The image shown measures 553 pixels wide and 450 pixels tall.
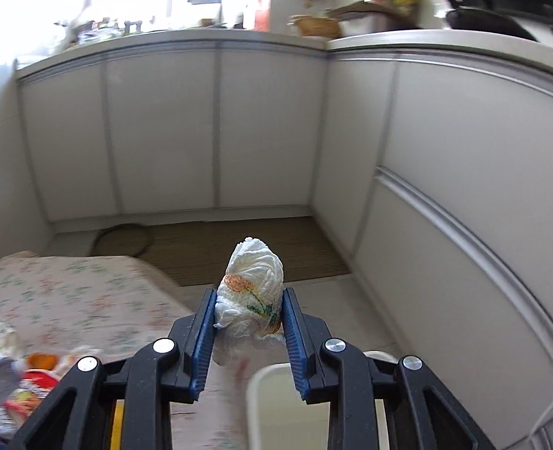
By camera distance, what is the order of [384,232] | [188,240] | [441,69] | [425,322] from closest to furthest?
[441,69] → [425,322] → [384,232] → [188,240]

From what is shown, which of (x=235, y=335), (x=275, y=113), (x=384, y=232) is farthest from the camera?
(x=275, y=113)

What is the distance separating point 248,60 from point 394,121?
0.525 metres

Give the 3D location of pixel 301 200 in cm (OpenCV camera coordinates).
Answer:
(10.9, -10.5, 110.8)

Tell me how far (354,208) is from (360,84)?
38.6 centimetres

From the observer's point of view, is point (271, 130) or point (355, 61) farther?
point (271, 130)

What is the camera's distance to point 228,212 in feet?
3.488

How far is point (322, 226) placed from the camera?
1092 mm

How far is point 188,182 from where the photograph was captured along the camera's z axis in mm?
931

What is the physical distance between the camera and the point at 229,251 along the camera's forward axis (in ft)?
3.059

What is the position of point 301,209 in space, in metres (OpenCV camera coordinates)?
(0.110, -0.070, 1.144)

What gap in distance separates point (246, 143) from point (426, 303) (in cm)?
77.4

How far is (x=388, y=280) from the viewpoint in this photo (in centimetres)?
63.7

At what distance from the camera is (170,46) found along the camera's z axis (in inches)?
25.58

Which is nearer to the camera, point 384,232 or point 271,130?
point 384,232

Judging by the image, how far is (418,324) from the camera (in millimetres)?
513

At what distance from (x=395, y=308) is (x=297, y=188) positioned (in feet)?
2.089

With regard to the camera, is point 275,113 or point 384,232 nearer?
point 384,232

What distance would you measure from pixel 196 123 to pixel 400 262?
77.1 cm

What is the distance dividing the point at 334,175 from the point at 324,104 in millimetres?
281

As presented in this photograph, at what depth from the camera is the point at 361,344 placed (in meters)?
0.637

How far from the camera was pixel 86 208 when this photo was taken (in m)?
0.854

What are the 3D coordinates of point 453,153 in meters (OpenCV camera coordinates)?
(0.351, -0.141, 0.405)
